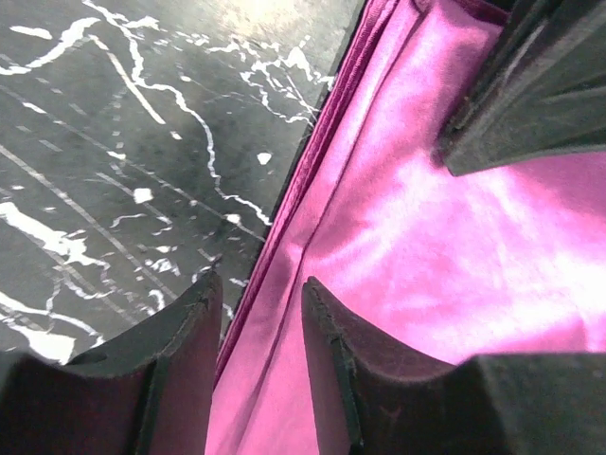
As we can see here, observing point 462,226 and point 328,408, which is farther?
point 462,226

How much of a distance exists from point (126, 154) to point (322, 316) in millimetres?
96

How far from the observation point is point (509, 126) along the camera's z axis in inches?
5.25

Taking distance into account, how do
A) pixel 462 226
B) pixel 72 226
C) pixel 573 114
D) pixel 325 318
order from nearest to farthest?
pixel 325 318 → pixel 573 114 → pixel 72 226 → pixel 462 226

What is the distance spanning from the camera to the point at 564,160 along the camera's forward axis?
0.17m

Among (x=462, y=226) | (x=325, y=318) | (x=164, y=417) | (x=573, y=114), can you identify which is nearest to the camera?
(x=164, y=417)

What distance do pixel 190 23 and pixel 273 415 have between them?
0.17 metres

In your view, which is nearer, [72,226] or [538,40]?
[538,40]

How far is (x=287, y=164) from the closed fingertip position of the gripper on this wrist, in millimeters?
45

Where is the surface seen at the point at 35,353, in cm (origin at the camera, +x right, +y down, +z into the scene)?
(-11.6, 5.5, 16.6)

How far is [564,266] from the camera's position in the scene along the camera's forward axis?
0.633 ft

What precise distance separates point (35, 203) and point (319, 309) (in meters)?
0.12

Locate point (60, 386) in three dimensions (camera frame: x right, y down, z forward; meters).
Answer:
(-0.024, 0.016, 0.039)

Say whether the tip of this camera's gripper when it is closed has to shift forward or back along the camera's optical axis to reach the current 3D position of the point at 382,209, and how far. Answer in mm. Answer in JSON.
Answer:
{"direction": "forward", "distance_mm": 19}

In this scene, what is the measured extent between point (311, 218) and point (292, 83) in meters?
0.05

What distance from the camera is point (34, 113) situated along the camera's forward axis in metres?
0.14

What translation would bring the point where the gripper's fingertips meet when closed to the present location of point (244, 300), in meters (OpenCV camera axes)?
(-0.009, 0.012, 0.026)

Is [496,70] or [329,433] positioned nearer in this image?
[329,433]

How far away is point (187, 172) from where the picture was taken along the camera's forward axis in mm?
152

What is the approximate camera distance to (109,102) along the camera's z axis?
139 millimetres

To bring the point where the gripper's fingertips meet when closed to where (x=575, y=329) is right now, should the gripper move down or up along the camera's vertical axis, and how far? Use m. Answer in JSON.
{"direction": "down", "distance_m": 0.029}

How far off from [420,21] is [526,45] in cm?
4.0

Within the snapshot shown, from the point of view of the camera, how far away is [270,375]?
184 millimetres

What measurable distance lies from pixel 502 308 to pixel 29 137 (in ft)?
0.68

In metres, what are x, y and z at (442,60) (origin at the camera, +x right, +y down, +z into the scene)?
(0.050, -0.060, 0.153)

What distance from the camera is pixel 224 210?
0.16 meters

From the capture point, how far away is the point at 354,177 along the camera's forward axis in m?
0.16
